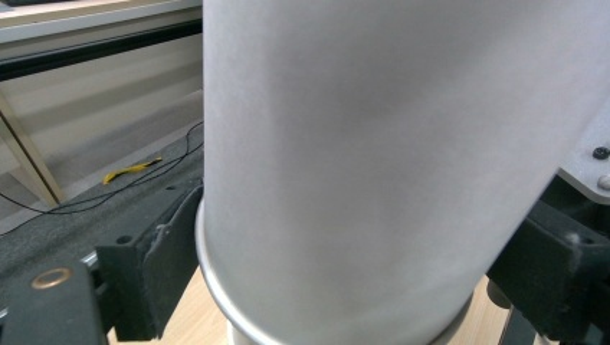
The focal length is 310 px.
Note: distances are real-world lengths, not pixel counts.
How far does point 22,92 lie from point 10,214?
0.525 meters

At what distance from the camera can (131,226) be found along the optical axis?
71 mm

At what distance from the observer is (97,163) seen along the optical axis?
156.1 centimetres

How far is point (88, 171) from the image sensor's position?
1507 mm

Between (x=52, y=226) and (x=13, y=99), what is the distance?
0.498 m

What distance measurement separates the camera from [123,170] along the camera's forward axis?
154.0 centimetres

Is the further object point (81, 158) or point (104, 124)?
point (81, 158)

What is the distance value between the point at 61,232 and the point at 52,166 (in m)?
0.368

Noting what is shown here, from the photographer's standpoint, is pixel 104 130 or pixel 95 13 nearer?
pixel 95 13

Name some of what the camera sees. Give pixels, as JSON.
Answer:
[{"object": "cup wall", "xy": [374, 157]}]

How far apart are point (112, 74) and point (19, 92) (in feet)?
1.128

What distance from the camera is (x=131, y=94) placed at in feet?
4.812

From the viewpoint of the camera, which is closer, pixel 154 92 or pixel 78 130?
pixel 78 130

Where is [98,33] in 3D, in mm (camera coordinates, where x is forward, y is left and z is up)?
(1131, 756, 509)

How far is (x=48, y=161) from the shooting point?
1.384 meters

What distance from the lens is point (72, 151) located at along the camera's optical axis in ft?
5.013

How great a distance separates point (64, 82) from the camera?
3.899 ft

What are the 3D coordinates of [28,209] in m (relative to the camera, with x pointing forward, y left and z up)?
(1.288, 1.153, -0.151)
